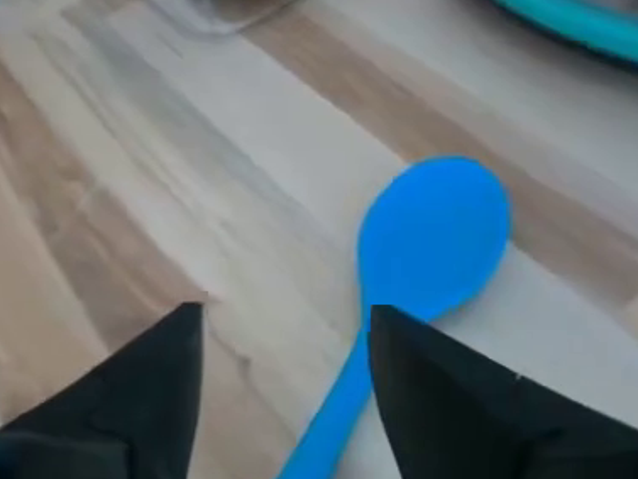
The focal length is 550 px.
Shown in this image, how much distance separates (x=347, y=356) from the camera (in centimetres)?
18.0

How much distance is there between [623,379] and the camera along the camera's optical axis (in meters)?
0.17

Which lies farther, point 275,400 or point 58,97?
point 58,97

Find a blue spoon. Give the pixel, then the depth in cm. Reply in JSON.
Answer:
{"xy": [434, 241], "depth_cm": 18.5}

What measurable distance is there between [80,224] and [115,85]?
81mm

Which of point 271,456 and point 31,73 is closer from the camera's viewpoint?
point 271,456

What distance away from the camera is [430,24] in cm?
26.1

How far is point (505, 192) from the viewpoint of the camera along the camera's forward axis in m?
0.21

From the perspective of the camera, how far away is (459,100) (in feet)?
0.77

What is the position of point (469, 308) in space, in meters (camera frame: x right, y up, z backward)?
(0.048, -0.022, -0.186)

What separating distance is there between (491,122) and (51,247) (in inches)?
7.16

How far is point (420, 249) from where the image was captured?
0.603 feet

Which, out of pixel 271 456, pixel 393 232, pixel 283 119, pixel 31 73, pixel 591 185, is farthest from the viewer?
pixel 31 73

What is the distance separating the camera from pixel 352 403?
0.16 metres

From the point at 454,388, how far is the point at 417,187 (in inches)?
5.13

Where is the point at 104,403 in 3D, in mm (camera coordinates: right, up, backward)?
(-25, -19, -62)

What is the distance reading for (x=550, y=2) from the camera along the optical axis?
0.23 metres

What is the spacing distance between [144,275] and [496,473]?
160 millimetres
